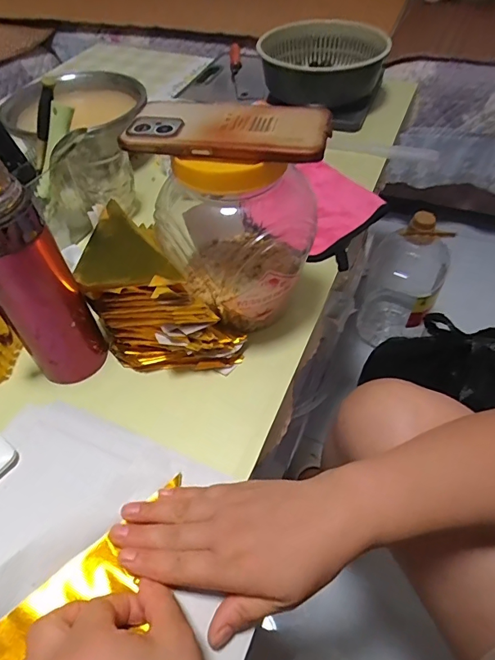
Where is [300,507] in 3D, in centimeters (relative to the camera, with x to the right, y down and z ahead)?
(3.7, 12.2, 29.9)

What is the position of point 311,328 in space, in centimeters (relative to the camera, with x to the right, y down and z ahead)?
(7.3, -0.2, 49.5)

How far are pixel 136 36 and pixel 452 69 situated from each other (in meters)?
0.878

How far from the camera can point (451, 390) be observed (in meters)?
0.704

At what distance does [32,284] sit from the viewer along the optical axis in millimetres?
360

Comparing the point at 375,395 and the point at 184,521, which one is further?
the point at 375,395

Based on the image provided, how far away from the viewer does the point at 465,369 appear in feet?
2.312

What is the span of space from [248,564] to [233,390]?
0.171 metres

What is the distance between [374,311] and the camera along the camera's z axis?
3.513 ft

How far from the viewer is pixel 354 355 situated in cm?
108.5

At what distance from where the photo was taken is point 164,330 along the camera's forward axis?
40.7 centimetres

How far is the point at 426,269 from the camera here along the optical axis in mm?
986

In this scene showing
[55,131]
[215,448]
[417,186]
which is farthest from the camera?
[417,186]

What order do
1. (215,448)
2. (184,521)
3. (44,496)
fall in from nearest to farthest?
1. (184,521)
2. (44,496)
3. (215,448)

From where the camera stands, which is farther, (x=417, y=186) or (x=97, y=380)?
(x=417, y=186)

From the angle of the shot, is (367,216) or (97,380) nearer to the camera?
(97,380)

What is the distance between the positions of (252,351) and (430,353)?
0.428 metres

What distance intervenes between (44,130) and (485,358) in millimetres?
707

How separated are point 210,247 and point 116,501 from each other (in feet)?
0.885

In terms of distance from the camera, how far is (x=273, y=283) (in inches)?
15.47

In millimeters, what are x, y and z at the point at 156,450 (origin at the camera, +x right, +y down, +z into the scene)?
(-79, 104, 377)

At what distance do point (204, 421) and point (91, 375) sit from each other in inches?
5.10

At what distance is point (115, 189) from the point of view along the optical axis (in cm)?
56.6
